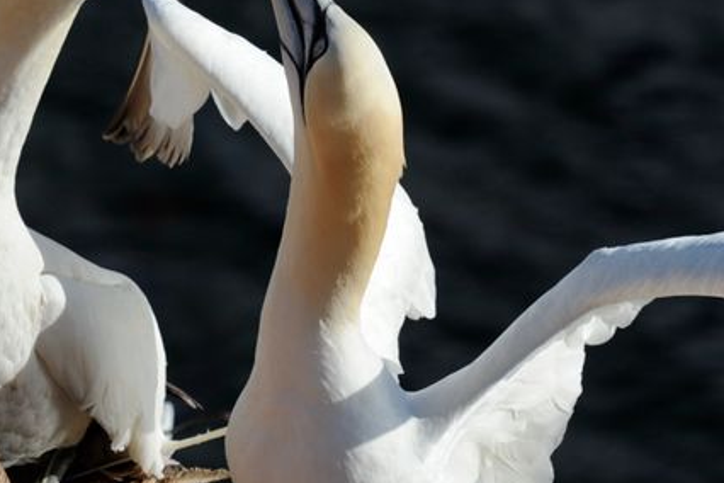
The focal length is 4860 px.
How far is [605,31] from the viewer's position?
20803 millimetres

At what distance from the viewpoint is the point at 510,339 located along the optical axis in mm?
11295

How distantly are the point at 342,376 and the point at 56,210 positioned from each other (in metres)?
8.44

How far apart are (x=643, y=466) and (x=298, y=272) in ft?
23.2

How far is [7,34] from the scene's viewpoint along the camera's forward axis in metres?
11.6

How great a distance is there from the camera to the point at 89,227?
63.5 feet

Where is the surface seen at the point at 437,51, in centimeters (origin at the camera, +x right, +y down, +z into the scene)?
(32, -80, 2058)

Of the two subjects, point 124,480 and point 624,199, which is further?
point 624,199

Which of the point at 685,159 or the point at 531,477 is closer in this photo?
the point at 531,477

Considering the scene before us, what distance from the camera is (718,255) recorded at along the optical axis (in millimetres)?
11215

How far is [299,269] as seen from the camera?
36.3ft

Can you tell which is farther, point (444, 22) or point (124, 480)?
point (444, 22)

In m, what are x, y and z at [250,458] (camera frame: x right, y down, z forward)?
(-0.26, 0.50, 11.17)

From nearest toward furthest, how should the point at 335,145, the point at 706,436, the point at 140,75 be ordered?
the point at 335,145 < the point at 140,75 < the point at 706,436

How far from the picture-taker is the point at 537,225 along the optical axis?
767 inches

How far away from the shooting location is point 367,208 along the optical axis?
10977mm

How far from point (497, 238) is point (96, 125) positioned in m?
1.83

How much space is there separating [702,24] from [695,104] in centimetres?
65

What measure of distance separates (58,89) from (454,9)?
1.81 meters

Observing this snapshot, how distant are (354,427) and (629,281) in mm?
736

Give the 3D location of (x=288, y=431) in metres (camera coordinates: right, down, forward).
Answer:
(-0.17, 0.43, 10.98)

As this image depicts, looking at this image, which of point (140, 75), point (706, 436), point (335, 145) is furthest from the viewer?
point (706, 436)

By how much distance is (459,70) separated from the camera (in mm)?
20492
